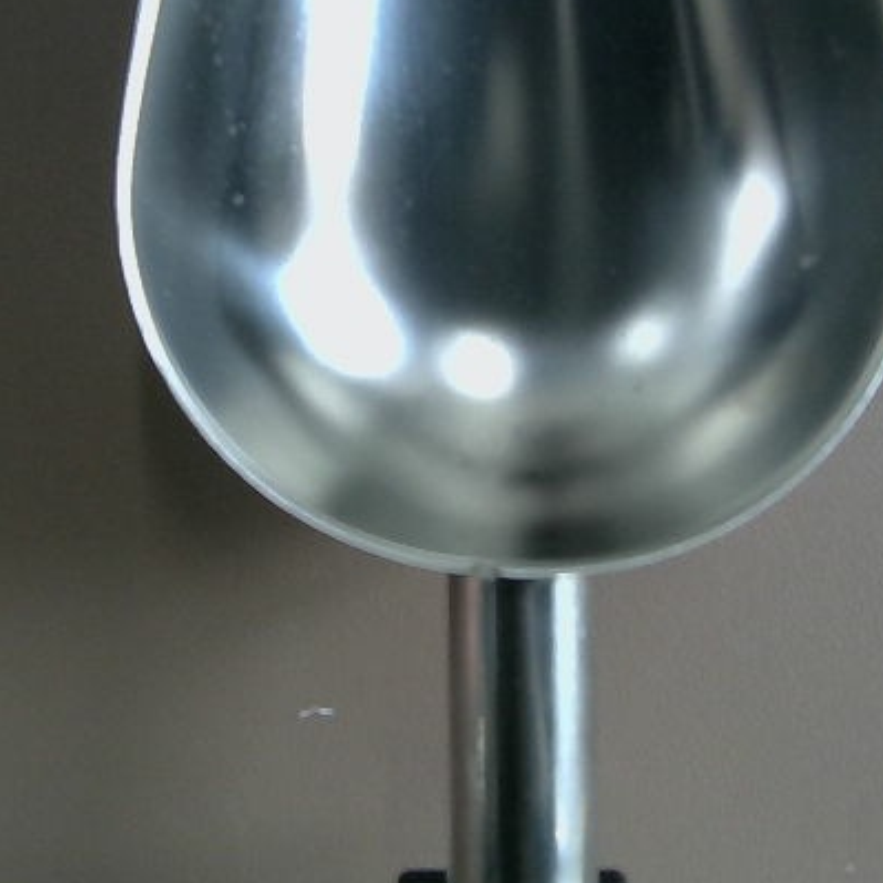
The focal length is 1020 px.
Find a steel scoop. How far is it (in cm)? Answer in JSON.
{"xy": [525, 162], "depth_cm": 13.9}
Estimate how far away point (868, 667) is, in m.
0.175
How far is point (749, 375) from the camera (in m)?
0.130
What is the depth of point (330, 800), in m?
0.177
